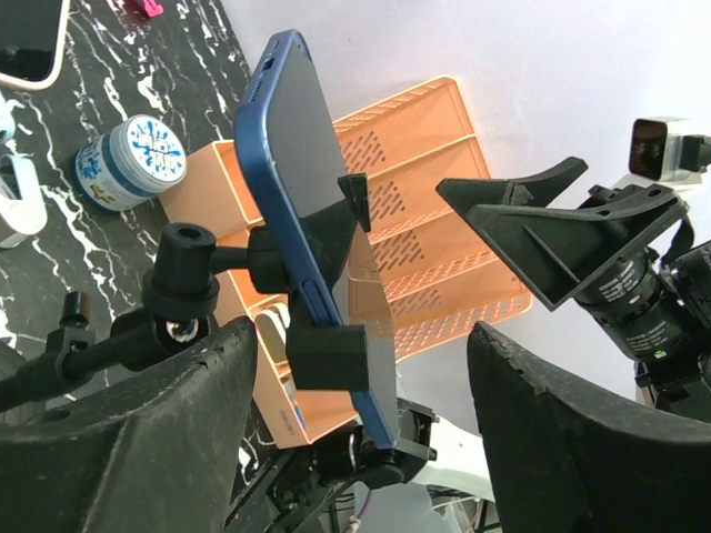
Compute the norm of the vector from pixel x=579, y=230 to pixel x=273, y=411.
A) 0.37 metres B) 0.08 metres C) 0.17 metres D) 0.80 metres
A) 0.37 metres
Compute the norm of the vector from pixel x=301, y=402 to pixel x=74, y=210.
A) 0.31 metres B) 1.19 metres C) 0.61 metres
A) 0.31 metres
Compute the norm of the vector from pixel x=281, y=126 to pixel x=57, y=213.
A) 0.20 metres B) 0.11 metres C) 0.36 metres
C) 0.36 metres
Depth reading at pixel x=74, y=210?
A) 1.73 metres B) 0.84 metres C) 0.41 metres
C) 0.41 metres
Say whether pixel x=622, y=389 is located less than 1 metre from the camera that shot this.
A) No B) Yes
B) Yes
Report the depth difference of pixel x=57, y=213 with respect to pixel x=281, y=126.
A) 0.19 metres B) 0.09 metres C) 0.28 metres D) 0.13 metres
C) 0.28 metres
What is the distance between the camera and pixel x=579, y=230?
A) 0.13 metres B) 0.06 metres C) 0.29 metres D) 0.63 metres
C) 0.29 metres
